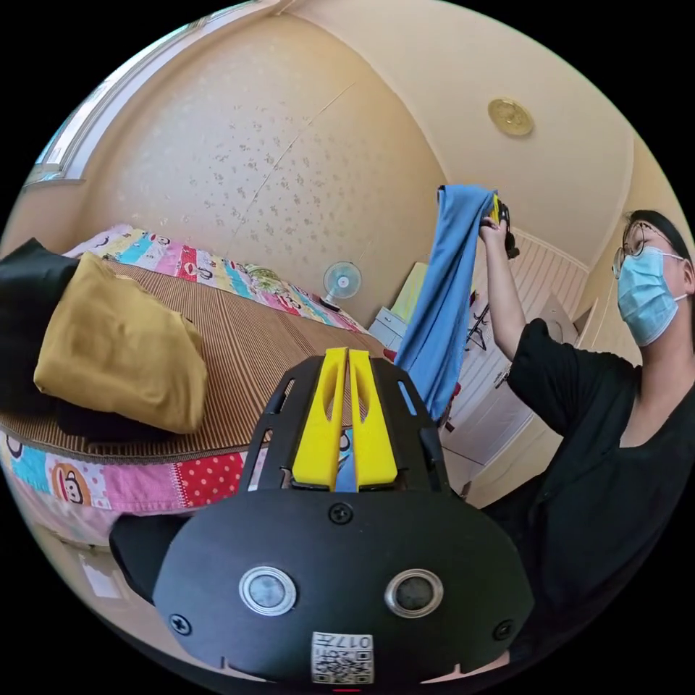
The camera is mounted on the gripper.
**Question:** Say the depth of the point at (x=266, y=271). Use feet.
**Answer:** 6.1 feet.

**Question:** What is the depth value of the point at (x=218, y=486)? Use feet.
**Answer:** 1.2 feet.

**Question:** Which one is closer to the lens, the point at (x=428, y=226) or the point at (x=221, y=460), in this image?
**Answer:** The point at (x=221, y=460).

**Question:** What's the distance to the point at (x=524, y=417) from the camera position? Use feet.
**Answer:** 7.5 feet.

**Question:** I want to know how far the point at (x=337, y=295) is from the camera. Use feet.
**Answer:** 8.0 feet.

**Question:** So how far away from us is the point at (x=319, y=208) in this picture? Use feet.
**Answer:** 6.5 feet.

